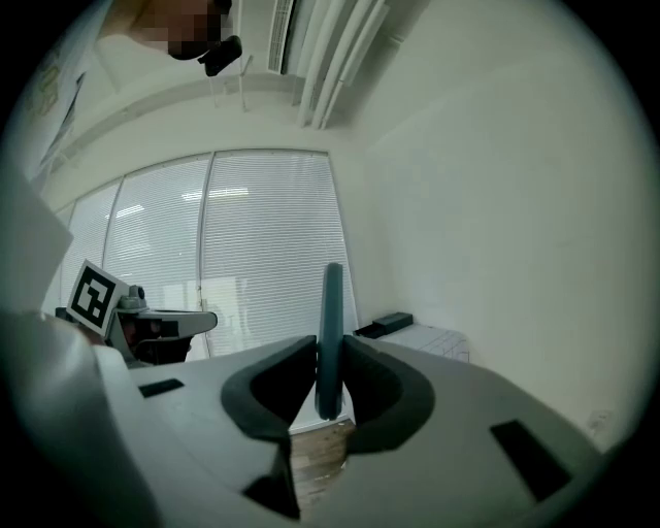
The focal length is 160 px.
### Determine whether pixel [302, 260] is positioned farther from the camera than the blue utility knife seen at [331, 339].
yes

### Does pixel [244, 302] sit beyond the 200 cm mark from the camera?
no

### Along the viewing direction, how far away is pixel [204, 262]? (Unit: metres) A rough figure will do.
0.89 m

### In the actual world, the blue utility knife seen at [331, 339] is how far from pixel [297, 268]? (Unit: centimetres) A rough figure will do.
99 cm

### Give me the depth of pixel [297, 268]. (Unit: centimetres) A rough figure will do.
107 cm

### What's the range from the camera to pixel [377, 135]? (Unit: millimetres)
1005 mm

